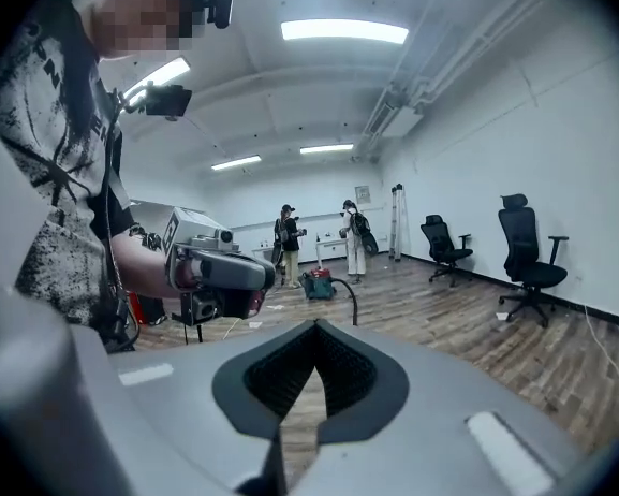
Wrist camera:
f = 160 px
How far are point (451,347) and the vacuum cleaner at (318,283) from each other? Not visible? Then just say 'N/A'. -> roughly 178cm
Which object has the greater depth, point (373,272) or point (224,262)? -> Looks like point (373,272).
